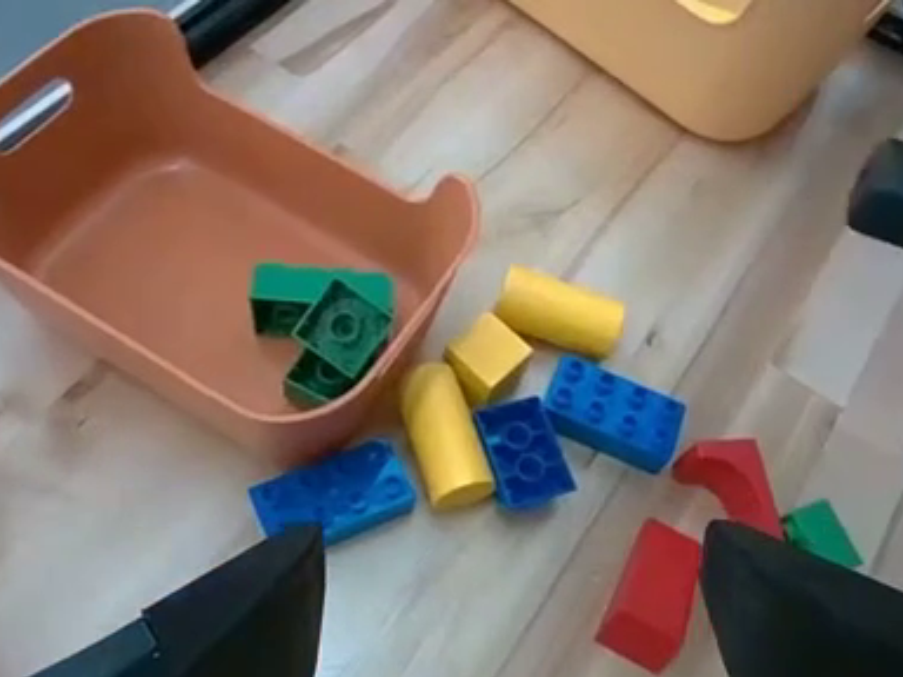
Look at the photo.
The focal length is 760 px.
<question>Is pulling the red block located at (647,614) to the left in the photo a way to move it away from the green block located at (344,330)?
(A) yes
(B) no</question>
<answer>(B) no</answer>
<question>If this photo were flipped horizontally, which side would the red block located at (647,614) be on, left or right?
(A) left
(B) right</question>
<answer>(A) left</answer>
<question>Is the part of the small orange bin located at (123,215) lost if only the left half of the frame is kept?
(A) yes
(B) no</question>
<answer>(B) no</answer>
